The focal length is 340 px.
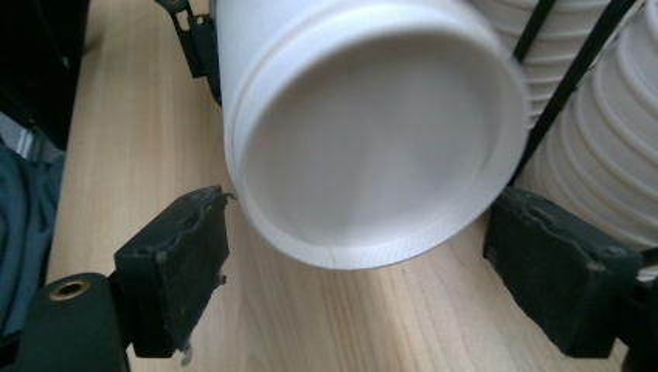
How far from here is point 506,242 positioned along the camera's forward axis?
0.266 ft

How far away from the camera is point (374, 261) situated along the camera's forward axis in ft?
0.316

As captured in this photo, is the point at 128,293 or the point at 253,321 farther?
the point at 253,321

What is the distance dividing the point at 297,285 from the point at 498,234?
0.136 m

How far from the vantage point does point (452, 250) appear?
19.7cm

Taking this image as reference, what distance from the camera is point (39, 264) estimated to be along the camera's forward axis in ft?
0.733

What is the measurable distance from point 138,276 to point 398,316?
151 millimetres

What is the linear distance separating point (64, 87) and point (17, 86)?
4.1cm

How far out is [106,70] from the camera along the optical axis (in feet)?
1.035

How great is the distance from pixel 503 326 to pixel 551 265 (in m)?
0.130

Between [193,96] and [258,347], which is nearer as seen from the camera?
[258,347]

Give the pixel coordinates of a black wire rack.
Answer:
[587,56]

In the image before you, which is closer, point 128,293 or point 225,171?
point 128,293

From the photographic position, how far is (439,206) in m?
0.095

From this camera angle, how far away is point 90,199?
0.244 meters

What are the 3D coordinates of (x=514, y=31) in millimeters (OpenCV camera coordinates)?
(89, -74, 161)

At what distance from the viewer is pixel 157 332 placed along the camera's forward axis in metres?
0.066

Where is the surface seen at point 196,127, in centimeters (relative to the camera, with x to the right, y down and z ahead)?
(-10.4, -4.6, 26.7)
